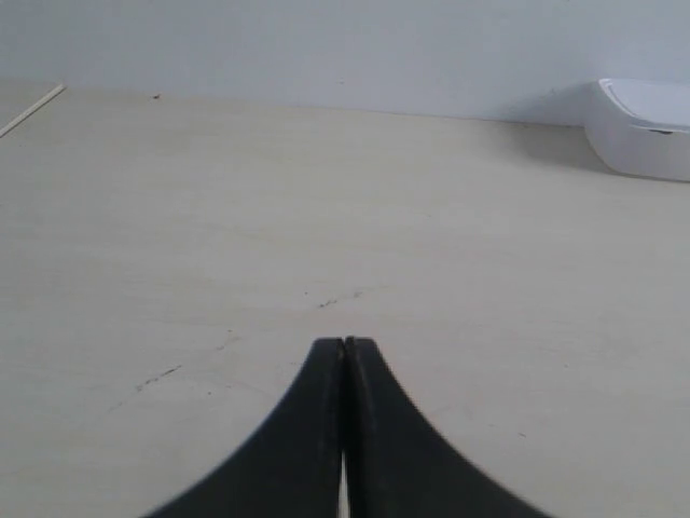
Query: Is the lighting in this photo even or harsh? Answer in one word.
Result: Even
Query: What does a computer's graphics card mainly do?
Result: Renders images for display
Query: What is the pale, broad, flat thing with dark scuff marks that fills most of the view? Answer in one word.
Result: Table
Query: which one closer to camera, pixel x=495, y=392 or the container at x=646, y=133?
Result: pixel x=495, y=392
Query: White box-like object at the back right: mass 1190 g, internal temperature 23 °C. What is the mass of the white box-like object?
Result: The white box-like object has a mass of 1190 g.
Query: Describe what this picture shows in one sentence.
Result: A dark, tapered gripper points out over a mostly empty, pale surface with a few dark marks, with a whitish box-like object at the back right and a thin light strip at the back left.
